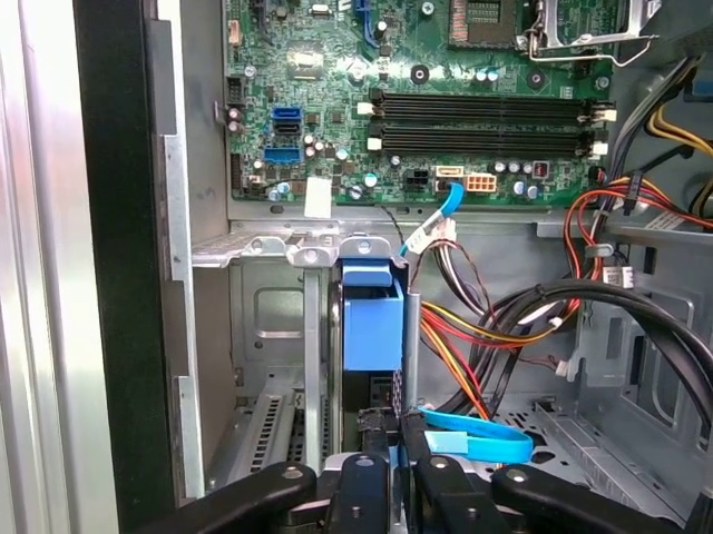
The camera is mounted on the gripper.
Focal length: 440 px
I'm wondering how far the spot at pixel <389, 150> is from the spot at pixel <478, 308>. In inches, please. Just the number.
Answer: 4.6
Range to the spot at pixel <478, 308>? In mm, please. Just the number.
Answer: 280
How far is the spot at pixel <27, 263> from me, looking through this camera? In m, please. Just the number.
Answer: 0.302
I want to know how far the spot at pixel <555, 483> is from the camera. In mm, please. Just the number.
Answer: 105
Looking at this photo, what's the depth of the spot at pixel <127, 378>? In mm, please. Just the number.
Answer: 138
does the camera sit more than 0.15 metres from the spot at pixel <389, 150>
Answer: yes
